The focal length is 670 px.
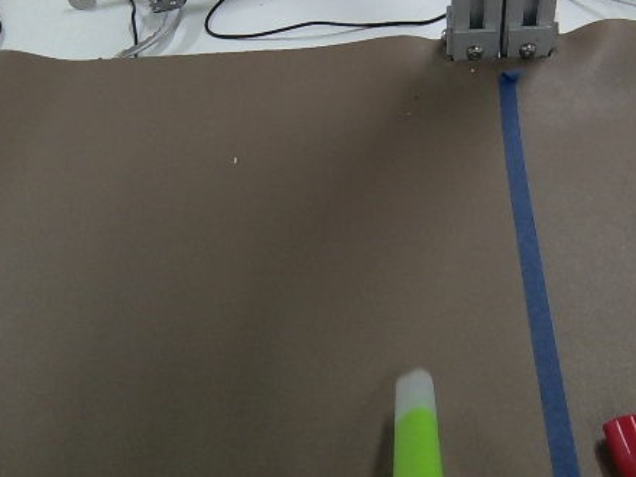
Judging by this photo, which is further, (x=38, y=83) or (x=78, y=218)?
(x=38, y=83)

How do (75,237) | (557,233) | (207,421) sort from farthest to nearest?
(75,237) > (557,233) > (207,421)

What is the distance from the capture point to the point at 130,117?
43.4cm

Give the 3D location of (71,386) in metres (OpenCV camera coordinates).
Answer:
(-0.110, 0.066, 0.312)

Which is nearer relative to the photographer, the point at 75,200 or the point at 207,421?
the point at 207,421

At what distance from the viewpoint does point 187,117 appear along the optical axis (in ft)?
1.397

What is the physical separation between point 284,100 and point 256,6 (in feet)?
1.087

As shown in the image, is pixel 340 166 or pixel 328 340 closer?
pixel 328 340

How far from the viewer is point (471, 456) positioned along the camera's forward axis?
264mm

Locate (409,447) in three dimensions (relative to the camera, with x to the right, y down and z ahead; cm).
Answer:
(3.0, 6.9, 22.3)

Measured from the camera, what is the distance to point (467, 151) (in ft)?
1.218

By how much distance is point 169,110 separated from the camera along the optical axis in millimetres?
433

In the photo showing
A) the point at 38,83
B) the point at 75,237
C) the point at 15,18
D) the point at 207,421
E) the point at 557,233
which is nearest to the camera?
the point at 207,421

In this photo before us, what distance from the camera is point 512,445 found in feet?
0.866

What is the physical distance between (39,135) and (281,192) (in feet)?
0.571

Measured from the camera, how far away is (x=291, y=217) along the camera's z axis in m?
0.358

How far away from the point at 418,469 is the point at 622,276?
0.156 m

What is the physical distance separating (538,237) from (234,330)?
15.5cm

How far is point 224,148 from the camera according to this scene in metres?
0.402

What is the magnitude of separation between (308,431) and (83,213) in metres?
0.188

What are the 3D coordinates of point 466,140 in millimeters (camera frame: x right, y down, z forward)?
(85, -56, 377)

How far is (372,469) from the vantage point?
0.875 feet

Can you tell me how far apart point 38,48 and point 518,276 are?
1.955ft
